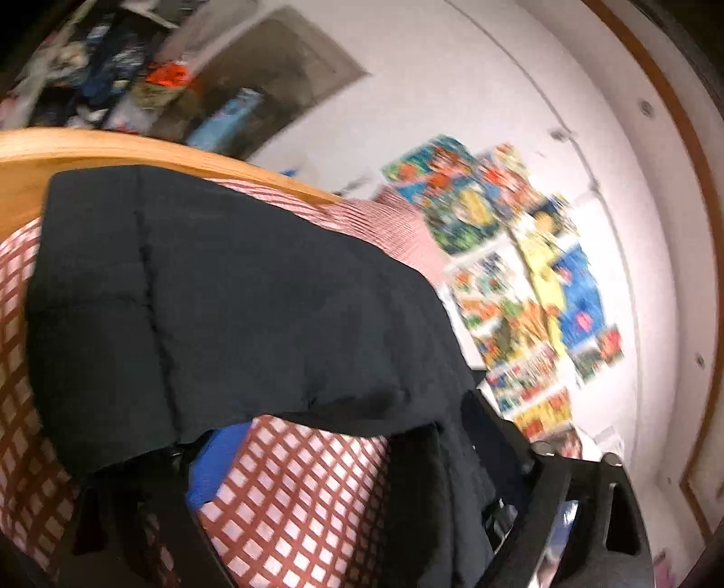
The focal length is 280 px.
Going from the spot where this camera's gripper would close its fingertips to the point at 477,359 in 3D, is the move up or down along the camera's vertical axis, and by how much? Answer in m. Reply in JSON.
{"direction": "down", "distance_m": 0.166}

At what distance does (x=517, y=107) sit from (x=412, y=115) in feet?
1.601

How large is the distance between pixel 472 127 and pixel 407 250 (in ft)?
3.050

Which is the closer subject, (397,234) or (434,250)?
(397,234)

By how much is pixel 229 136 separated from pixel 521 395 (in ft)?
6.378

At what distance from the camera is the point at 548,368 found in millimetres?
1111

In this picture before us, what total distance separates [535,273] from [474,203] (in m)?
0.396

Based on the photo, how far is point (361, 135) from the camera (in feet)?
3.324

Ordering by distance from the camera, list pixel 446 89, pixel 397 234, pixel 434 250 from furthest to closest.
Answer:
1. pixel 446 89
2. pixel 434 250
3. pixel 397 234

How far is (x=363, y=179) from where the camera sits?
1064 mm

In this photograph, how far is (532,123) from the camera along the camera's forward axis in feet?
2.715

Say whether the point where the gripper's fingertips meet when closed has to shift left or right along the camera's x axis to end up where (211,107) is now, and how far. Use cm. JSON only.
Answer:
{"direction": "left", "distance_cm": 78.0}

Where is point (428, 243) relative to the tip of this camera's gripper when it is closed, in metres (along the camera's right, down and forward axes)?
(0.135, -0.170, 0.377)

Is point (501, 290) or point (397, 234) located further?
point (501, 290)

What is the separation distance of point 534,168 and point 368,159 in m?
0.717

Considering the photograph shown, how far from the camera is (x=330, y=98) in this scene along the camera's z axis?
981 mm

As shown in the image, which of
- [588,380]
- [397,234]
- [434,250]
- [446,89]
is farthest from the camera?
[588,380]

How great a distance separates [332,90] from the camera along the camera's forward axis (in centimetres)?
96.8

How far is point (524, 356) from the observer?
44.23 inches

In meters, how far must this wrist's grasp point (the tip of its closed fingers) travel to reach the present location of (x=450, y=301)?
1.076

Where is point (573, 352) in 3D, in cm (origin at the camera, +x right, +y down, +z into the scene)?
(105.1, 18.0, 106.0)

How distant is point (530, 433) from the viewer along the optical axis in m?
1.222

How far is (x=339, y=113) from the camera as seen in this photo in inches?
39.33

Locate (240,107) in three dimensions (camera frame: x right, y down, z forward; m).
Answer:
(-0.571, -1.021, 1.018)

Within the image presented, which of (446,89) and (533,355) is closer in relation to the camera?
(446,89)

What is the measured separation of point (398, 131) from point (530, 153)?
1.889ft

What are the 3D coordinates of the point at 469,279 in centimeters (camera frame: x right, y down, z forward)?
(46.5, -14.5, 109.0)
